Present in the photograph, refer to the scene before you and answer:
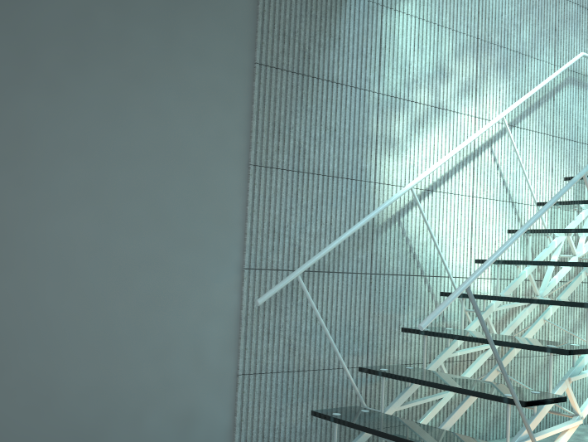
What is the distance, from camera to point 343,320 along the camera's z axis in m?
3.12

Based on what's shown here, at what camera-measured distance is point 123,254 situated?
2.58m

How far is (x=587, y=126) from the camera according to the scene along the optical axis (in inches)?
167

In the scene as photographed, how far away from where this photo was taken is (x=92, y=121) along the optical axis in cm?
252

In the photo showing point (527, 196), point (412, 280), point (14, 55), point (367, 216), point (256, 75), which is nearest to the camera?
point (14, 55)

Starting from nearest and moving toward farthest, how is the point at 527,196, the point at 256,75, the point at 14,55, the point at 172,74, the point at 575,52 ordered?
1. the point at 14,55
2. the point at 172,74
3. the point at 256,75
4. the point at 527,196
5. the point at 575,52

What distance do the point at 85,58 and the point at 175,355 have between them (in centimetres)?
108

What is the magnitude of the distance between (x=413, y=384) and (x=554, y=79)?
6.65 feet

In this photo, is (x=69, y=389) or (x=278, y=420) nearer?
(x=69, y=389)

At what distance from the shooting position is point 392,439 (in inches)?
98.6

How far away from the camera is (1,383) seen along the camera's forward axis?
2.34 metres

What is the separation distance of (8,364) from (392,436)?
50.1 inches

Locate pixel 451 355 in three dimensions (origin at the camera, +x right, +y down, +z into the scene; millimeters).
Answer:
(691, 587, 3192)

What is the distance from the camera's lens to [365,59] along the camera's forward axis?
3.23 metres

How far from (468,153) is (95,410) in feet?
6.95

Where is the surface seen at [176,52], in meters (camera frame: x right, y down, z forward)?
(-0.43, -0.62, 2.71)

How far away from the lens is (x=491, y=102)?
3718mm

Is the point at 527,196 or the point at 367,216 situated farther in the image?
the point at 527,196

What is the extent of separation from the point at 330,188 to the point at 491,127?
1.12 meters

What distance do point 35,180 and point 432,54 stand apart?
1.96 metres

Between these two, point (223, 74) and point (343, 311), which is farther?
point (343, 311)

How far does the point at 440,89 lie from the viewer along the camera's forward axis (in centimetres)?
350

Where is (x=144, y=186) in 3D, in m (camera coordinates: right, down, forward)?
(-0.53, -0.12, 2.63)
